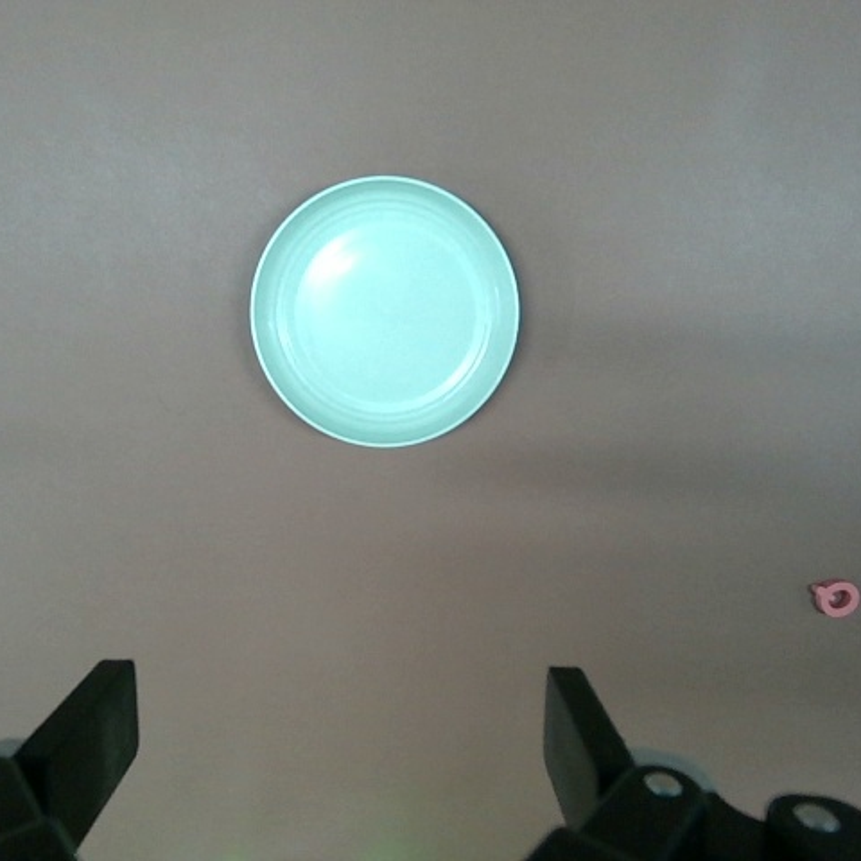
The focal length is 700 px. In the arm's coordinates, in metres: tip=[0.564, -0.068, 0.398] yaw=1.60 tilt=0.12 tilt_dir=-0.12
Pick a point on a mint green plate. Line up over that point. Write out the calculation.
Mint green plate: pixel (386, 300)
Where the gripper would land: (381, 411)
Gap right in the image ≈ 0.006 m
Gap up in the image ≈ 0.087 m
Image right, in the arm's axes = (cos(yaw), sin(yaw)) = (cos(1.60), sin(1.60)) = (-0.029, 1.000)
Image up, in the arm's axes = (-sin(yaw), cos(yaw)) = (-1.000, -0.029)
Move = gap right × image right + gap up × image up = 0.006 × (-0.029, 1.000) + 0.087 × (-1.000, -0.029) = (-0.087, 0.003) m
New position = tip + move = (0.564, -0.068) + (-0.087, 0.003) = (0.477, -0.065) m
Length of the move = √((-0.087)² + 0.003²) = 0.087 m
Lined up before moving (within 0.02 m)? 0.087 ≥ 0.02, so no
